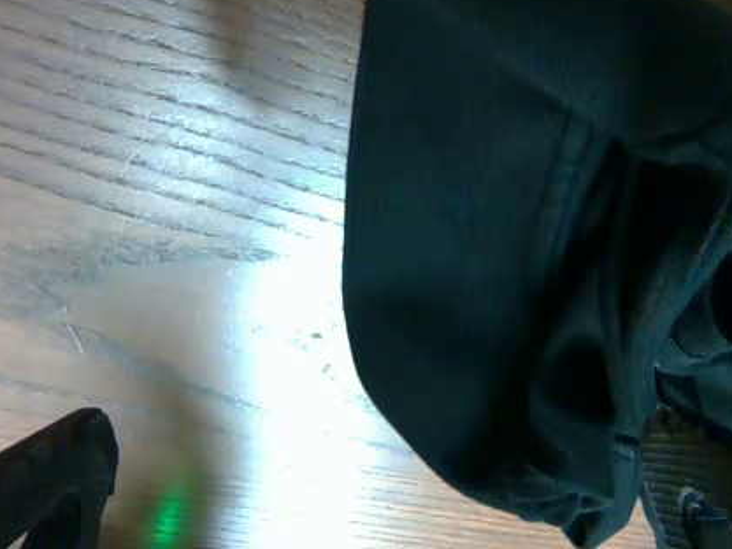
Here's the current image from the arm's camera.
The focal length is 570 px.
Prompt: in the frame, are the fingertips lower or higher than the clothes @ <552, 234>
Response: lower

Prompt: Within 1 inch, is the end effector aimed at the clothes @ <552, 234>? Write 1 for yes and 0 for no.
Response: 0

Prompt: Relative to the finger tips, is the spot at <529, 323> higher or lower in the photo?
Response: higher

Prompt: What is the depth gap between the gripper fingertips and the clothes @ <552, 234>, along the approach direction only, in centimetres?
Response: 8.6 centimetres

